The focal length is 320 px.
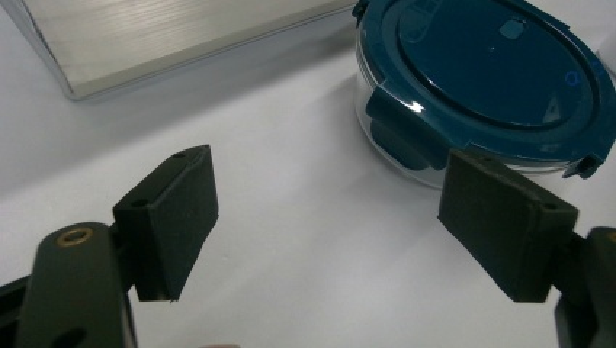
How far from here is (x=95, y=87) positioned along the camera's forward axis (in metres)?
0.19

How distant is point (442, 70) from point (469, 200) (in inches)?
3.56

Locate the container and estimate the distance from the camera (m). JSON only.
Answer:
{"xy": [483, 83], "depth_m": 0.159}

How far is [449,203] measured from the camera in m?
0.10

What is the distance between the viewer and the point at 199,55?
22.7 centimetres

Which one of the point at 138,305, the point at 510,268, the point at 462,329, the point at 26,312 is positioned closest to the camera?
the point at 26,312

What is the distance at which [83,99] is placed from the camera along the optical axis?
198mm

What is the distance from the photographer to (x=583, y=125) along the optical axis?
0.520 feet

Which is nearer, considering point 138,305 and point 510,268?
point 510,268

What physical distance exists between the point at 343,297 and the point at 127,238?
0.12m

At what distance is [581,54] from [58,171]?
0.31 m

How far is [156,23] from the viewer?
22.5cm

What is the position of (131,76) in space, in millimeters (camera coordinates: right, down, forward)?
(-114, -64, 204)

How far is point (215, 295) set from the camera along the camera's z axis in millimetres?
154

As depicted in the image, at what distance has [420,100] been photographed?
0.482ft

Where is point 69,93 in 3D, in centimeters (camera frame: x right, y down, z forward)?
(-14.5, -4.9, 19.0)

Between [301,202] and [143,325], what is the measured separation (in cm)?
10.0

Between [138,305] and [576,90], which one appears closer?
[138,305]
